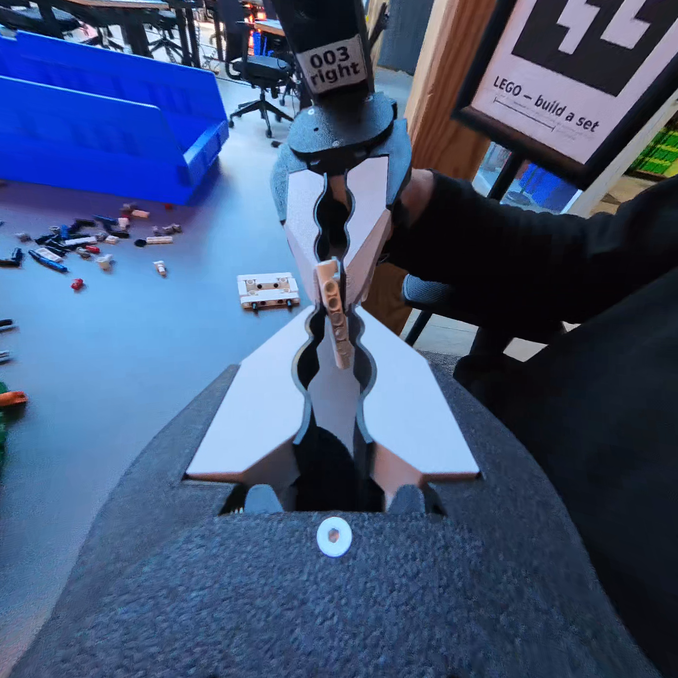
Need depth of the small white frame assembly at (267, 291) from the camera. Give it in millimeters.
Its depth is about 275 mm.

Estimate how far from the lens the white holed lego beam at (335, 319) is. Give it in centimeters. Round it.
It's about 15 cm away.

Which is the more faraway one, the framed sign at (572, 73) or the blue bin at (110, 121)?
It would be the framed sign.

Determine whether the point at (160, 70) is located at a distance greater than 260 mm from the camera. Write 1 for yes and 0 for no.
1

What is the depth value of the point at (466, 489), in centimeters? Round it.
I'd say 6 cm.

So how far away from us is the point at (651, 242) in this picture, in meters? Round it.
0.26 m or so.

